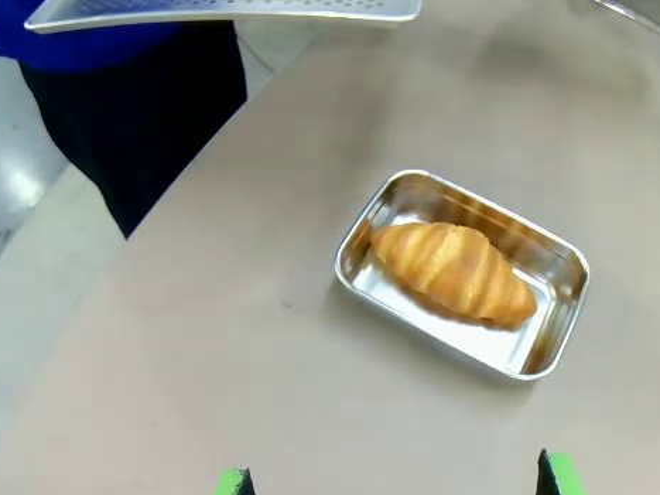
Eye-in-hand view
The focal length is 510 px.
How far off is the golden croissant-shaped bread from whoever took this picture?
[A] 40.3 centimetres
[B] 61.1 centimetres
[A]

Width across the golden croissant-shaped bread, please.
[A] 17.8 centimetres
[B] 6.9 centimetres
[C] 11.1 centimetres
[B]

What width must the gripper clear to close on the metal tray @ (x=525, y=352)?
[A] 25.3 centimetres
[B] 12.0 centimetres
[B]

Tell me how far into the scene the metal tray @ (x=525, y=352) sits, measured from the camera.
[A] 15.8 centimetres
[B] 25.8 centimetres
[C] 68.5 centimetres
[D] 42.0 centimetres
[D]

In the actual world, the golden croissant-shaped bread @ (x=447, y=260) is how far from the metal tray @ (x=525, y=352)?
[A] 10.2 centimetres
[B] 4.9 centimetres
[A]

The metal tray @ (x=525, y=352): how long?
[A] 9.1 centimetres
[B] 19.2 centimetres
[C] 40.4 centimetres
[B]

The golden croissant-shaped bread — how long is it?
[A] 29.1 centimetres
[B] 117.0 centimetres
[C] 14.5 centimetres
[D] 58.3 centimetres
[C]

